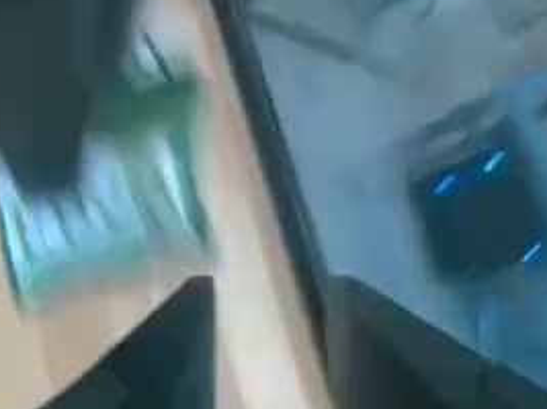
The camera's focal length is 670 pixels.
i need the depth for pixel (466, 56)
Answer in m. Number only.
3.699

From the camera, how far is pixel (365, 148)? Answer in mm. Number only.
3162

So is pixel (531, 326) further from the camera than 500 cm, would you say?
No

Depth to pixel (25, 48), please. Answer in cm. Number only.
12.6

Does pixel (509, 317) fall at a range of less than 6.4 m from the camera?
Yes

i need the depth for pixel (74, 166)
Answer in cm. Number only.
13.4

